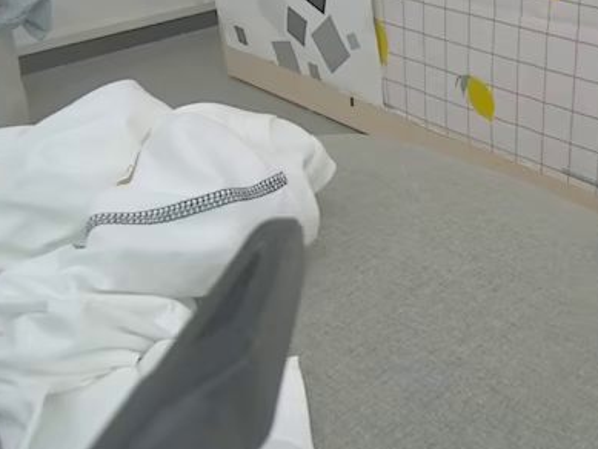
how far away is point x=417, y=76 from the camera in this shot
Tell me briefly. Somewhere near 1259mm.
How far away from the viewer does point x=586, y=65 sit? Tell me briefly. Roughly 967mm.
In this picture, how far from the camera is point x=294, y=425? Tell me briefly. Looks like 311mm.
Is the distance from the camera to point x=460, y=56 greater than the distance to point x=375, y=266? (Y/N) Y
I want to know how far point x=417, y=76 is from point x=375, y=266. Tell me briefly. Approximately 892mm.
how far away is point x=171, y=60 from the camera in this shot
Tell me briefly. Roughly 1961mm from the viewpoint.
Estimate depth: point x=60, y=162. Tell me briefly. It's about 427mm away.
